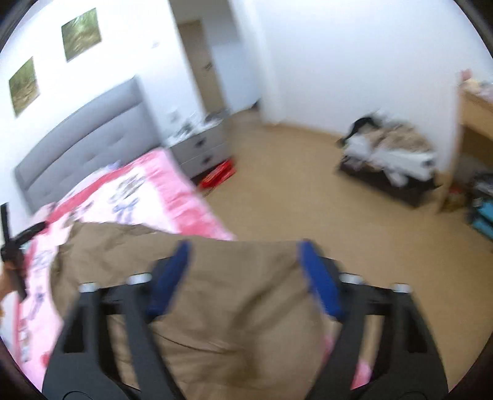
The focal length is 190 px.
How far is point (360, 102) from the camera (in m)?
1.22
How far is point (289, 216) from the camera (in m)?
1.07
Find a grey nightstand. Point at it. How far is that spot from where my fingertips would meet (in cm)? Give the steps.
Where the fingertips would meet: pixel (246, 247), depth ~ 12.9 cm
Grey nightstand: pixel (206, 149), depth ~ 148.4 cm
Ahead = object depth - fingertip depth = 148.4 - 12.9 = 135.5 cm
Right of the fingertips ~ -31.4 cm
Down from the fingertips ~ -40.7 cm
Distance = sqrt(ahead**2 + right**2 + down**2) = sqrt(135.5**2 + (-31.4)**2 + (-40.7)**2) = 144.9 cm
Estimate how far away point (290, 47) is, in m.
1.42
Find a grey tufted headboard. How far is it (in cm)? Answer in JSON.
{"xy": [113, 128], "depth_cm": 119.2}
